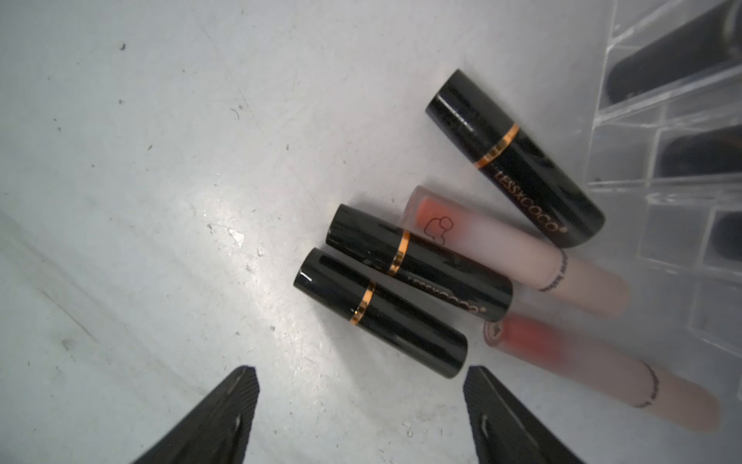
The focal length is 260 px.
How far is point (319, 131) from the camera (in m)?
0.12
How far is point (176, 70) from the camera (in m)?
0.12
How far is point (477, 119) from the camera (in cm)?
9.7
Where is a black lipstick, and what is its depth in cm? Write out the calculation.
Position in the image: (369, 239)
Edges: (331, 222), (509, 304)
Size in pixels = sqrt((509 - 331)^2 + (304 - 222)^2) = 196 px
Physical size: about 7.9 cm
Depth = focal length * physical size / size in pixels = 260 * 7.9 / 196 = 10.5 cm
